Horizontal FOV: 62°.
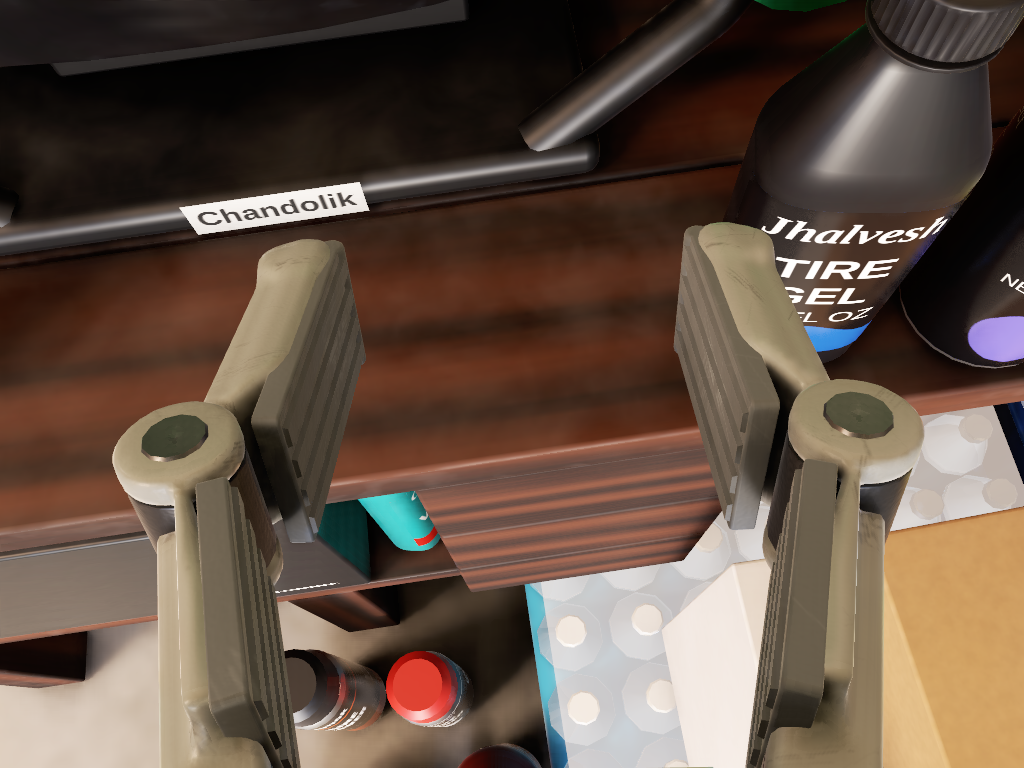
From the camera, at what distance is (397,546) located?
0.710 meters

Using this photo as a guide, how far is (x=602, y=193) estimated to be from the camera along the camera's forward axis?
396 mm

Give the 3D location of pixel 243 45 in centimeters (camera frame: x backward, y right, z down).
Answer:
(-40.5, -12.8, -16.1)

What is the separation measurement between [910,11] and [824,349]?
16.6cm

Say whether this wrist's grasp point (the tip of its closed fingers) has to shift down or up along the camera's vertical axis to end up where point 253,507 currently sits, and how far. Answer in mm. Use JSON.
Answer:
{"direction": "down", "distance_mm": 23}

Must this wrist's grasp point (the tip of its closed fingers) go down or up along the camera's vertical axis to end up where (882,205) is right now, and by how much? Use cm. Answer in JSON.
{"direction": "up", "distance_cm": 4.4}

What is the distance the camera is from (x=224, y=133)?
0.393 m

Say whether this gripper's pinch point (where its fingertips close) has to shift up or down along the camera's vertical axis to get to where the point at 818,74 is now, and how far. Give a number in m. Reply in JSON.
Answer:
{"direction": "up", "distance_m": 0.076}

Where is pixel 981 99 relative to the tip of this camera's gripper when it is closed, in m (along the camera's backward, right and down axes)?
(-0.085, 0.121, -0.066)

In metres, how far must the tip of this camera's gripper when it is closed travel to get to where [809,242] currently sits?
0.164

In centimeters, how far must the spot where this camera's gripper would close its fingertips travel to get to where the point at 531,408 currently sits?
22.1

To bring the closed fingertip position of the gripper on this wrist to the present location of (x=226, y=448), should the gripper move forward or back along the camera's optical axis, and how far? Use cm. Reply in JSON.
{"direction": "back", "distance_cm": 3.6}

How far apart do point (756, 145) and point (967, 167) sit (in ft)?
0.188

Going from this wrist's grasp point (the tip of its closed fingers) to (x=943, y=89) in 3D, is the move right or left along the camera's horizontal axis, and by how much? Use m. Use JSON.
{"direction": "right", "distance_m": 0.109}

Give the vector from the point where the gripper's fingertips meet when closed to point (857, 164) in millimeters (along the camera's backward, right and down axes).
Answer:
(-98, 94, -53)

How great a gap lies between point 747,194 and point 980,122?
0.065 meters

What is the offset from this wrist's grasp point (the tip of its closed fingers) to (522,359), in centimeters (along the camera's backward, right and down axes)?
(-22.9, 0.4, -0.3)

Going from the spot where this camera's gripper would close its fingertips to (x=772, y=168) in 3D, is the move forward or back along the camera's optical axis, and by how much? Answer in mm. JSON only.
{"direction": "forward", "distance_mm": 110}

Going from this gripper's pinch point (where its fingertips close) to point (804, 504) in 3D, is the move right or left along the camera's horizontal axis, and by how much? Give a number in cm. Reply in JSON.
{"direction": "right", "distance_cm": 3.1}

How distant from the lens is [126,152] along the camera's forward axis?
1.283ft
